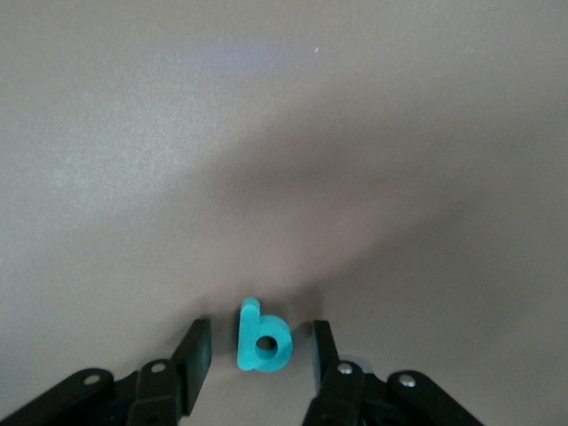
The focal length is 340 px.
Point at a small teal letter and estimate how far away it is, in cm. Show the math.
Pixel: (255, 326)
Endpoints: (238, 333), (291, 337)
Apparent size = √((291 − 238)² + (337 − 333)²) = 53 px
Physical size ≈ 2.3 cm
Depth = focal length × physical size ÷ apparent size = 340 × 2.3 ÷ 53 = 14.8 cm
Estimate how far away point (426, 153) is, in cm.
15.0
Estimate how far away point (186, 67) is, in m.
0.140
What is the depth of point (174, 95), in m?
0.142
